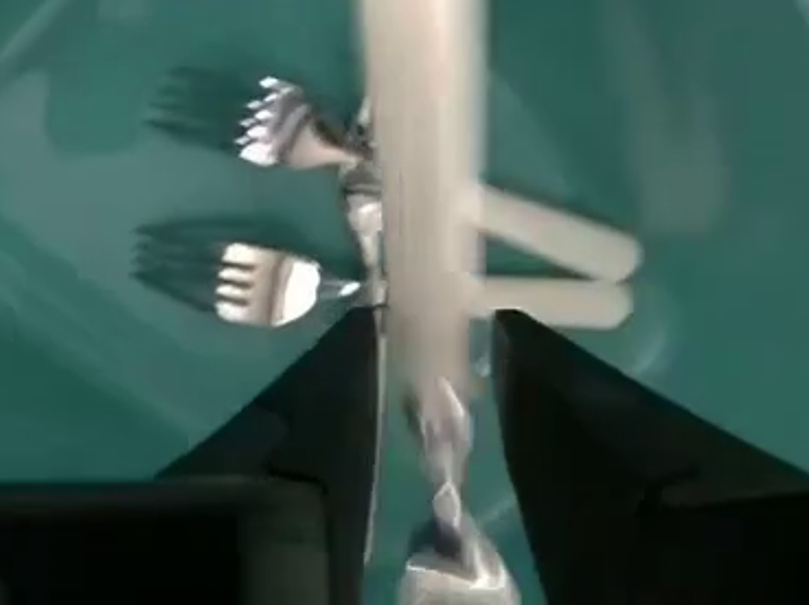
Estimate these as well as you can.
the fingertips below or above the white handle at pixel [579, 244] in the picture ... Below.
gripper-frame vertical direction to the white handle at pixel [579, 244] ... Down.
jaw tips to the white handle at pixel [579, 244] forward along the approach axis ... 12.2 centimeters.
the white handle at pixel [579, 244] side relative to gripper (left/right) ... Right.
